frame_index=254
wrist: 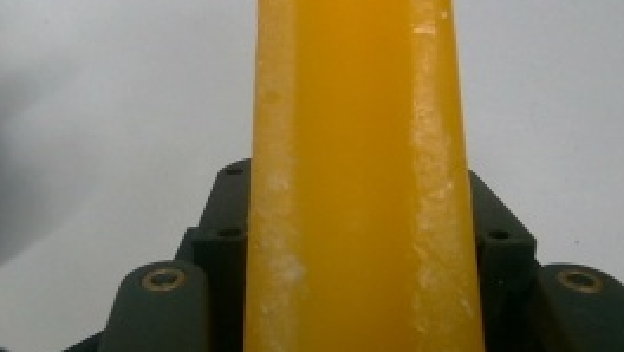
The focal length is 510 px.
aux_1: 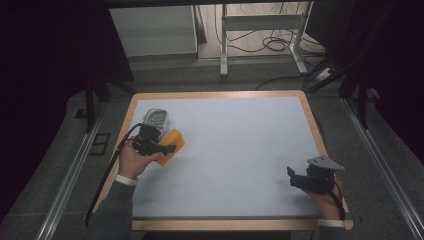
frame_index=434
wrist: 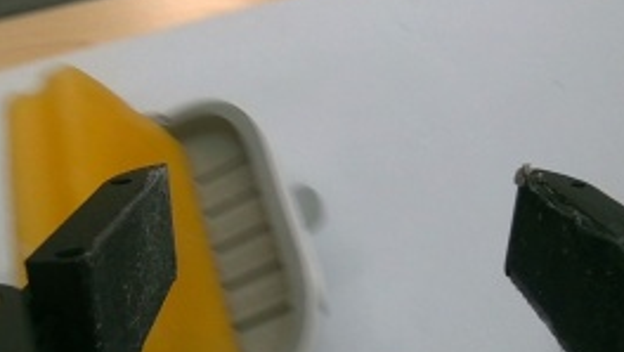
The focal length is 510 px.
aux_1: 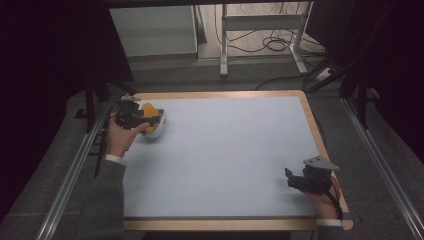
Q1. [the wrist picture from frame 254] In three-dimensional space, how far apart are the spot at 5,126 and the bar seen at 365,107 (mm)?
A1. approximately 179 millimetres

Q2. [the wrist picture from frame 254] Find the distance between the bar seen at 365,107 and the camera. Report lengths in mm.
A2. approximately 79 millimetres

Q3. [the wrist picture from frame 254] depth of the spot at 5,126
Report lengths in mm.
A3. approximately 203 millimetres

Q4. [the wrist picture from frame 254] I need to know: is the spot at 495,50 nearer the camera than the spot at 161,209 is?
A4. no

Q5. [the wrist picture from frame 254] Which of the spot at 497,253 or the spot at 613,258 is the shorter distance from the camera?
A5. the spot at 497,253

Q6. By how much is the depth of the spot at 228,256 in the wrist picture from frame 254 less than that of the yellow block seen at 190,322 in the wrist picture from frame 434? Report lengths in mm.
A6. 81 millimetres

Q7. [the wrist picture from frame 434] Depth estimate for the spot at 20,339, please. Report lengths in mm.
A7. approximately 64 millimetres

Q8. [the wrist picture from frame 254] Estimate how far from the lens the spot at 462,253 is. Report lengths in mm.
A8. approximately 72 millimetres

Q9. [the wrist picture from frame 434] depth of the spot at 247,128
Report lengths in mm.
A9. approximately 222 millimetres

